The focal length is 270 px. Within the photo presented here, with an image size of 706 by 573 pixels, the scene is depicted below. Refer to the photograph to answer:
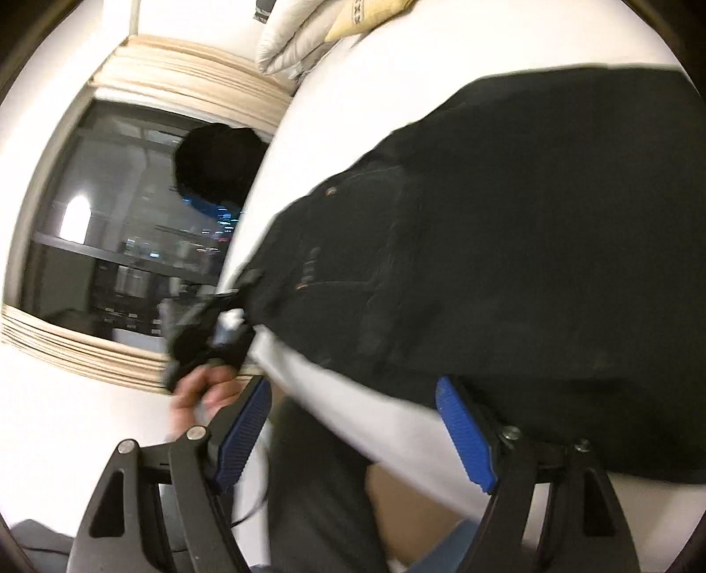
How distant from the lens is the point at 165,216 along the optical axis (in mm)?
2099

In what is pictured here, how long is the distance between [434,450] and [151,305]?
10.267ft

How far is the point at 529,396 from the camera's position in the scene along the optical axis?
9.2 cm

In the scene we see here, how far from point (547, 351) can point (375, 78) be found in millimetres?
495

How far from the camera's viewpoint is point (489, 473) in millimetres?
56

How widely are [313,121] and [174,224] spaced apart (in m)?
2.237

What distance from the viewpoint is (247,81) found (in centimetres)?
197.9

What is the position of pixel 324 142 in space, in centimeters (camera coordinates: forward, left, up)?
(47.0, 5.3, 27.9)

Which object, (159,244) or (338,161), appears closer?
(338,161)

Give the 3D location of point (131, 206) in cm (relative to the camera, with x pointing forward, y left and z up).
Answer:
(187.2, 209.7, 80.4)

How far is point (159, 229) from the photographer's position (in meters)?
2.093

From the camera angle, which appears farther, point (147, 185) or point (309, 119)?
point (147, 185)

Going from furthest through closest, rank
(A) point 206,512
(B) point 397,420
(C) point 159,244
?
1. (C) point 159,244
2. (B) point 397,420
3. (A) point 206,512

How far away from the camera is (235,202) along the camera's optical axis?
6.032ft

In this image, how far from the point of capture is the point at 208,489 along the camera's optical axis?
45 mm

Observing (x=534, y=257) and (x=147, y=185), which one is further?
(x=147, y=185)

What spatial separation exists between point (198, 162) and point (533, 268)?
6.861 ft

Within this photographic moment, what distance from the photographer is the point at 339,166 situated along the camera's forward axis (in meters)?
0.368

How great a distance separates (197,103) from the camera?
1718 millimetres

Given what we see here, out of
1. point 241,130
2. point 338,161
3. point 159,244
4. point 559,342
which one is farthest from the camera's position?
point 159,244

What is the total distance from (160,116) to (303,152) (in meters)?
2.374

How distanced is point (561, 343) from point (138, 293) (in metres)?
3.200

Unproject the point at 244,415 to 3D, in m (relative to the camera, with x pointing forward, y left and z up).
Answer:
(0.079, 0.036, -0.043)
